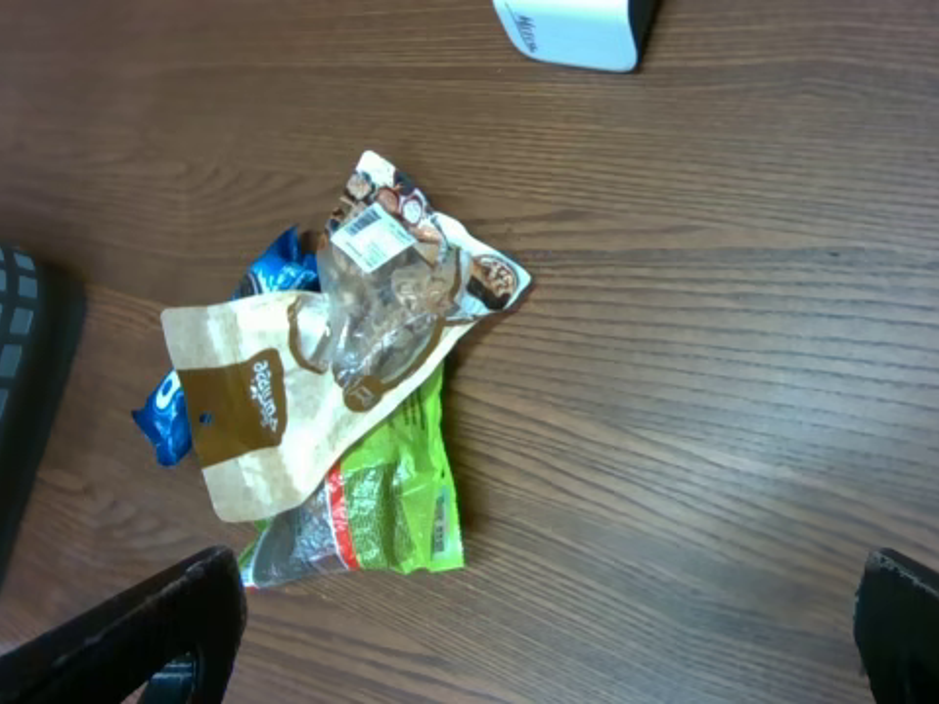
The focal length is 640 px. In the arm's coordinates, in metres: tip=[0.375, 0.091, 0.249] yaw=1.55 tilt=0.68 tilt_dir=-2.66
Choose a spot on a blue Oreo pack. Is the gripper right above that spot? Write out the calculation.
Blue Oreo pack: at (284, 266)
Where the gripper would land: (728, 488)
Error right in the picture ≈ -0.287 m
Error up in the picture ≈ 0.143 m
Picture right, in the arm's axes = (cos(yaw), sin(yaw)) = (cos(1.55), sin(1.55)) = (0.021, 1.000)
Picture up, in the arm's axes = (-sin(yaw), cos(yaw)) = (-1.000, 0.021)
Move = error right * picture right + error up * picture up = -0.287 * (0.021, 1.000) + 0.143 * (-1.000, 0.021) = (-0.149, -0.284) m
Target = tip + move = (0.375, 0.091) + (-0.149, -0.284) = (0.226, -0.193) m
Length of the move = sqrt((-0.149)^2 + (-0.284)^2) = 0.321 m
Lined up (within 0.02 m)? 0.321 >= 0.02, so no
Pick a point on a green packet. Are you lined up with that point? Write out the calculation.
Green packet: at (376, 521)
Where the gripper would land: (728, 488)
Error right in the picture ≈ -0.198 m
Error up in the picture ≈ -0.022 m
Picture right, in the arm's axes = (cos(yaw), sin(yaw)) = (cos(1.55), sin(1.55)) = (0.021, 1.000)
Picture up, in the arm's axes = (-sin(yaw), cos(yaw)) = (-1.000, 0.021)
Move = error right * picture right + error up * picture up = -0.198 * (0.021, 1.000) + (-0.022) * (-1.000, 0.021) = (0.018, -0.198) m
Target = tip + move = (0.375, 0.091) + (0.018, -0.198) = (0.393, -0.107) m
Length of the move = sqrt(0.018^2 + (-0.198)^2) = 0.199 m
Lined up (within 0.02 m)? 0.199 >= 0.02, so no
